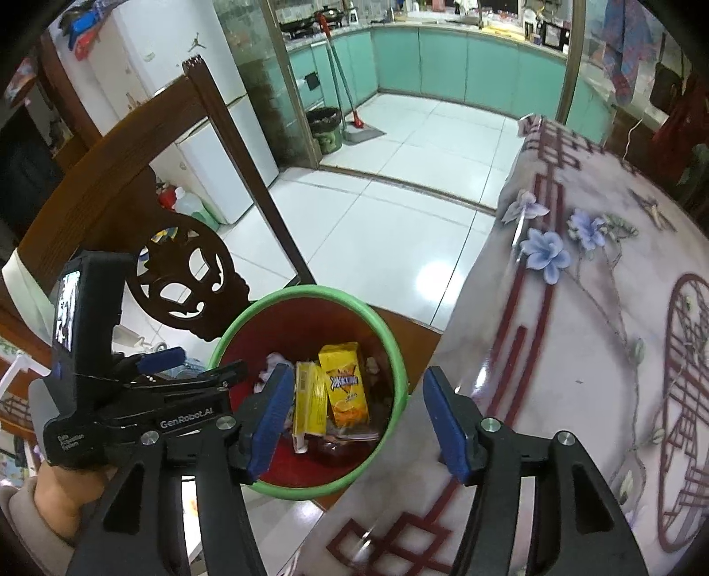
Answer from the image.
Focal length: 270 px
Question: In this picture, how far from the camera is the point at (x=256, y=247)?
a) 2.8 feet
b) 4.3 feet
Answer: b) 4.3 feet

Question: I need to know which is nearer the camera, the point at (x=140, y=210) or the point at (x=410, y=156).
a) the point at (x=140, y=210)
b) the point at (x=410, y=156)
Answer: a) the point at (x=140, y=210)

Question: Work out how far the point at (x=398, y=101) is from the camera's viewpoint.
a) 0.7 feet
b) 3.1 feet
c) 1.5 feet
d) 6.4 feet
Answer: d) 6.4 feet

